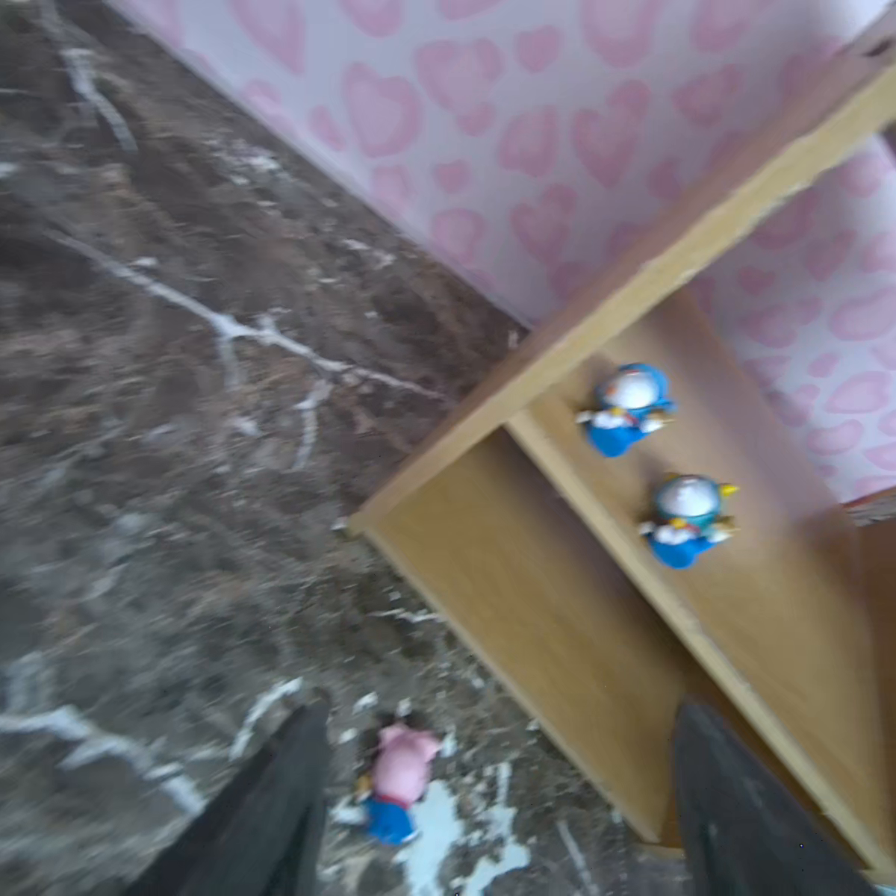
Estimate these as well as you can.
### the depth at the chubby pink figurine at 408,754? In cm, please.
The chubby pink figurine at 408,754 sits about 27.6 cm away.

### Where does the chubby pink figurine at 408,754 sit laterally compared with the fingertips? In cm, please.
About 5.2 cm to the left, I think.

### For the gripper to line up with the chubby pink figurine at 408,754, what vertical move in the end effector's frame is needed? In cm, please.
Target offset 17.9 cm down.

